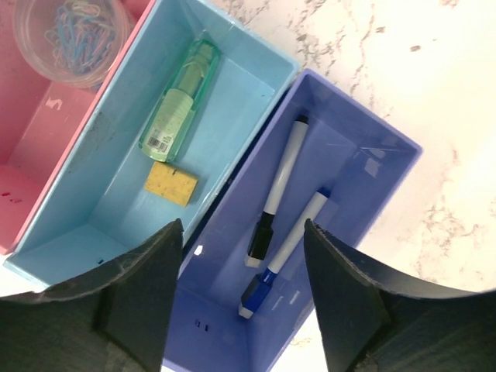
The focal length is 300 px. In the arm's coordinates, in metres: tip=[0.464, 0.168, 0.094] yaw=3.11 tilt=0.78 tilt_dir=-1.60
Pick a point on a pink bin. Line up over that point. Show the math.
Pink bin: at (45, 114)
Spot straight below the gripper: (243, 206)
Offset right in the image ≈ -0.144 m
Offset up in the image ≈ 0.067 m
Image right, in the arm's axes = (cos(yaw), sin(yaw)) = (cos(3.11), sin(3.11)) = (-1.000, 0.032)
Image up, in the arm's axes = (-sin(yaw), cos(yaw)) = (-0.032, -1.000)
Move = offset right × image right + offset up × image up = -0.144 × (-1.000, 0.032) + 0.067 × (-0.032, -1.000) = (0.142, -0.072) m
Goal = tip + move = (0.464, 0.168) + (0.142, -0.072) = (0.606, 0.096) m
Distance to move = √(0.142² + (-0.072)²) = 0.159 m
Already lined up (within 0.02 m)? 0.159 ≥ 0.02, so no
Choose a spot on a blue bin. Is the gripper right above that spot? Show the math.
Blue bin: at (353, 154)
Spot straight below the gripper: (243, 206)
Offset right in the image ≈ 0.080 m
Offset up in the image ≈ 0.038 m
Image right, in the arm's axes = (cos(yaw), sin(yaw)) = (cos(3.11), sin(3.11)) = (-1.000, 0.032)
Image up, in the arm's axes = (-sin(yaw), cos(yaw)) = (-0.032, -1.000)
Move = offset right × image right + offset up × image up = 0.080 × (-1.000, 0.032) + 0.038 × (-0.032, -1.000) = (-0.081, -0.035) m
Goal = tip + move = (0.464, 0.168) + (-0.081, -0.035) = (0.383, 0.133) m
Distance to move = √((-0.081)² + (-0.035)²) = 0.088 m
Lined up (within 0.02 m)? 0.088 ≥ 0.02, so no
